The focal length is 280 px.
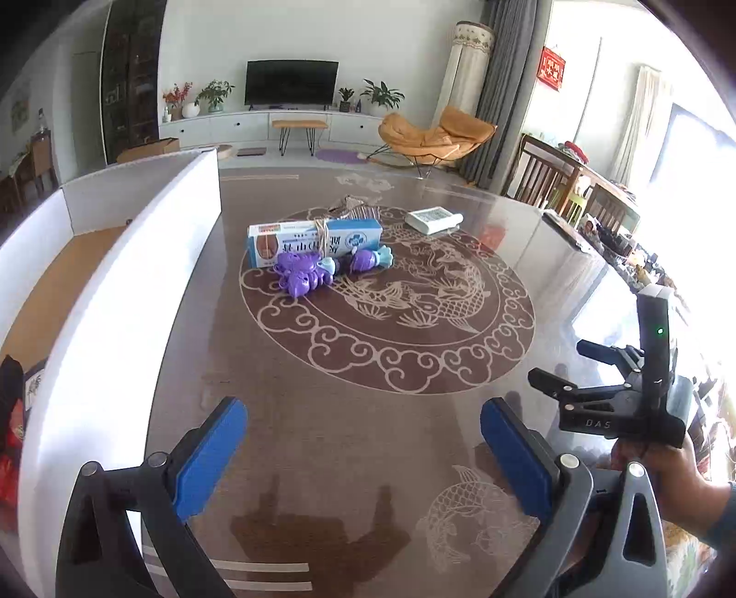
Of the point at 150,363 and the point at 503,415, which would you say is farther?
the point at 150,363

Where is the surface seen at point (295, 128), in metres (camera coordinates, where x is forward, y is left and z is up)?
(2.192, 0.623, 1.810)

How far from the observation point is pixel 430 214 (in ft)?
1.377

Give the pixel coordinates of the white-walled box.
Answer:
(115, 294)

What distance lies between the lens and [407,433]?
0.634ft

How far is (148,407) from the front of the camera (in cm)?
16.0

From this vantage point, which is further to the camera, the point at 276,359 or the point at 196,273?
the point at 196,273

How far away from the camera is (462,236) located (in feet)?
1.388

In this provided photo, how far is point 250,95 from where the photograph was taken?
1983 millimetres

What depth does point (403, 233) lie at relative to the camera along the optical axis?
1.284 ft

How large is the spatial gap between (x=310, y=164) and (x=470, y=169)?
5.116 ft

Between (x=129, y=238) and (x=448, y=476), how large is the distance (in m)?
0.277

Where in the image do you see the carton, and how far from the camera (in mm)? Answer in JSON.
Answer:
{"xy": [297, 242], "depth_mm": 274}

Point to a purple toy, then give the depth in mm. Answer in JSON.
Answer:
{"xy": [303, 273], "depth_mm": 266}

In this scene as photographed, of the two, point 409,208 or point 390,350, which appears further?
point 409,208

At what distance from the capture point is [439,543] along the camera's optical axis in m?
0.138

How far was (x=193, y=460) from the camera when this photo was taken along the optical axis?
0.067m

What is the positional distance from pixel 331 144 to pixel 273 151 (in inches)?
22.92

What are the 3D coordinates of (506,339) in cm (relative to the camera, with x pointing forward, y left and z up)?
(27.6, -15.7, -2.2)

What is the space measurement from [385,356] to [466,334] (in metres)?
0.093
